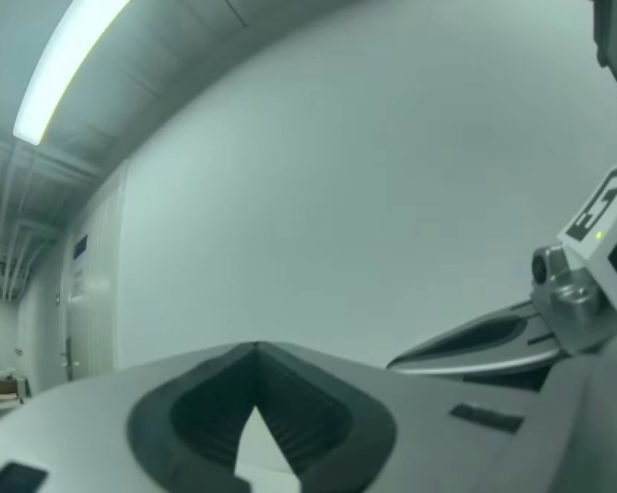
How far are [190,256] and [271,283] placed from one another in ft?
0.914

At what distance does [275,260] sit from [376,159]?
1.000 ft

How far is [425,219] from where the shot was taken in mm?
401

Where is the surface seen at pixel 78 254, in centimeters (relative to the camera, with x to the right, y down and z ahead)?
(-143.7, 7.3, 93.5)

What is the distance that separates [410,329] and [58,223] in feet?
8.615

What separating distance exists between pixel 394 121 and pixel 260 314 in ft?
1.701

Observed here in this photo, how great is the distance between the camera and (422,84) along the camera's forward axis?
0.445 m

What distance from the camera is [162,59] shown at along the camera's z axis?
742mm

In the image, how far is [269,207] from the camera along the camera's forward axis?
51.4 cm

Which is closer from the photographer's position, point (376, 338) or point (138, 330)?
point (376, 338)

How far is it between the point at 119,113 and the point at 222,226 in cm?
120.1

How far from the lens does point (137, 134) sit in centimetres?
90.6

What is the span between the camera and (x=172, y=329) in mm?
543

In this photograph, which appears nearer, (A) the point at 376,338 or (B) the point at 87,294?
(A) the point at 376,338

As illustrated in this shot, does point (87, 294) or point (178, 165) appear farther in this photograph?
point (87, 294)

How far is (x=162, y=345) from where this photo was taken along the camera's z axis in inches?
21.46

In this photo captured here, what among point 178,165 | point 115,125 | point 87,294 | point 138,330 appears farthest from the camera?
point 115,125

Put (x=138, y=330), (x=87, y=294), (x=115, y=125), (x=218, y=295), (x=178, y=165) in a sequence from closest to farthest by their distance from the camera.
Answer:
(x=218, y=295) → (x=138, y=330) → (x=178, y=165) → (x=87, y=294) → (x=115, y=125)

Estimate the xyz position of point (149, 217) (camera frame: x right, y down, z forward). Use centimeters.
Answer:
(-59.1, -10.6, 68.5)

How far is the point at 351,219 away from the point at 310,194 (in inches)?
4.25

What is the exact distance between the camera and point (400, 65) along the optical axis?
0.472 meters

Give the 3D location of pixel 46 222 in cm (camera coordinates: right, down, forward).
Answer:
(-239.3, -20.3, 115.4)

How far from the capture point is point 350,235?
1.444 ft
